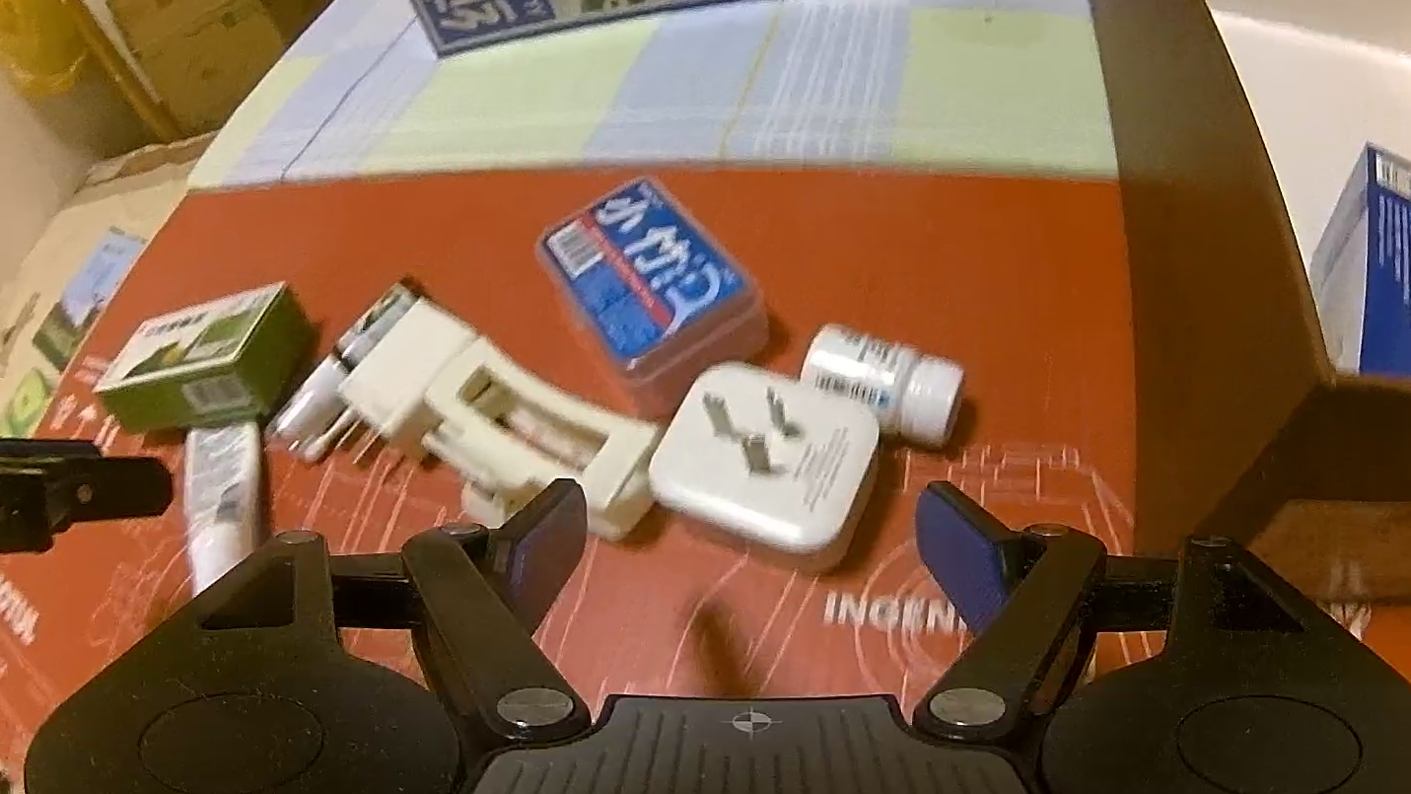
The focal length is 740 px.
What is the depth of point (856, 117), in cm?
32.8
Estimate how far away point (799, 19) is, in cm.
38.8
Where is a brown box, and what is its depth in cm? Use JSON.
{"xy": [207, 15], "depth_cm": 90.9}
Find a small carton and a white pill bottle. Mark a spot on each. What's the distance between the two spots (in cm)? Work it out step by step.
Small carton: pixel (218, 363), depth ≈ 24.6 cm
White pill bottle: pixel (913, 394), depth ≈ 21.1 cm
Difference across the image ≈ 26.5 cm
Depth difference = 24.6 − 21.1 = 3.5 cm
Straight-line distance = √(difference across the image² + depth difference²) = √(26.5² + 3.5²) = 26.7 cm
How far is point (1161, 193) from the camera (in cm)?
20.5
